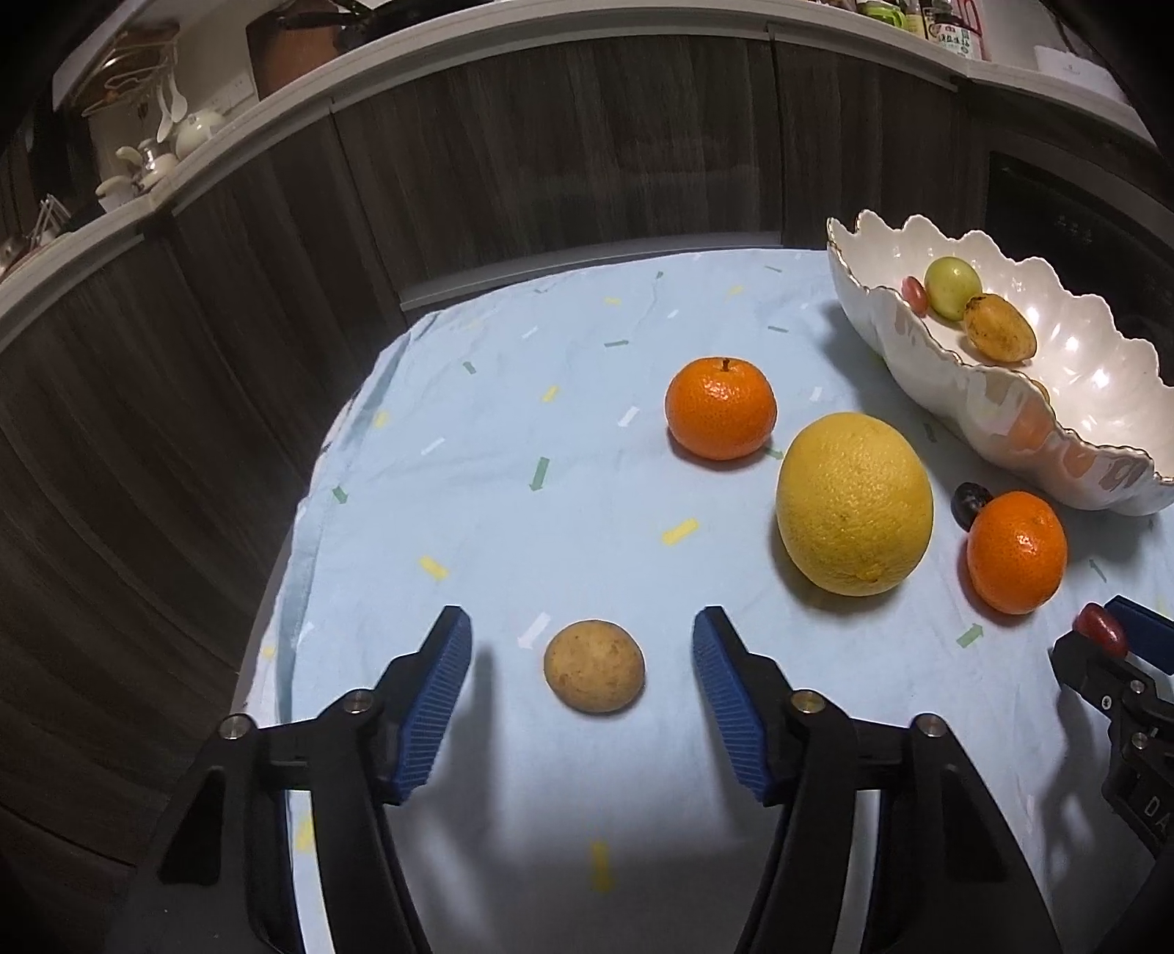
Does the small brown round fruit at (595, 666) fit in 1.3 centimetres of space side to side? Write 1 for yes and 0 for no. 0
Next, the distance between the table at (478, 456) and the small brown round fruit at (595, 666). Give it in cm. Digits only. 12.4
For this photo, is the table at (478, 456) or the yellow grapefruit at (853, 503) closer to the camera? yellow grapefruit
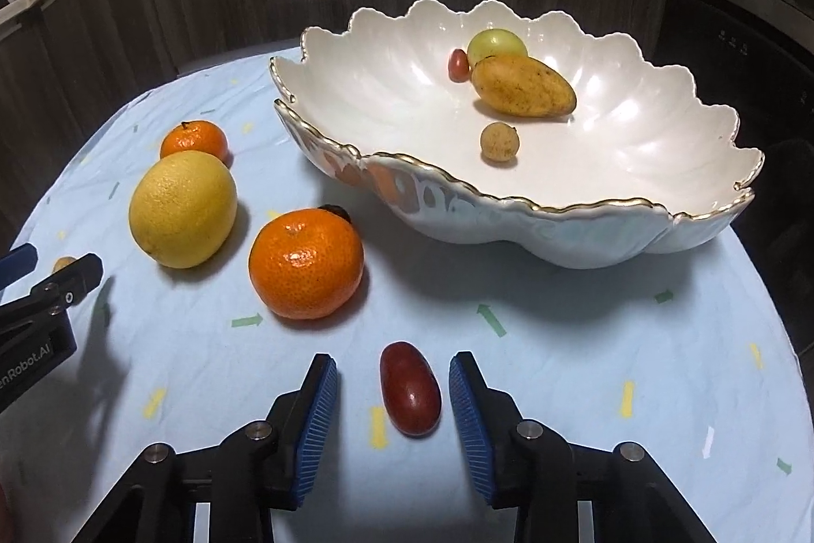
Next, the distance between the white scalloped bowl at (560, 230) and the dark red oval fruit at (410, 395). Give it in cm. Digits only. 6.8
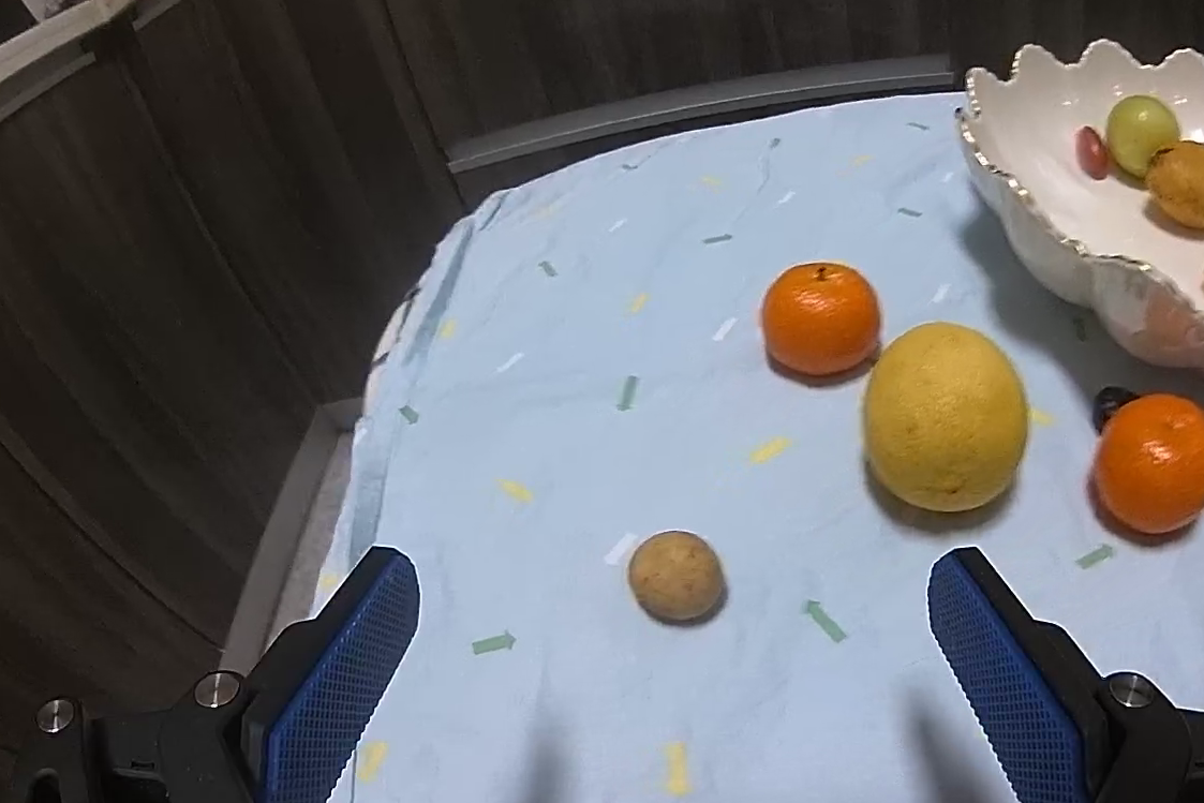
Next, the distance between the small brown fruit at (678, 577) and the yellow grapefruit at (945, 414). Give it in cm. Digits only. 8.8
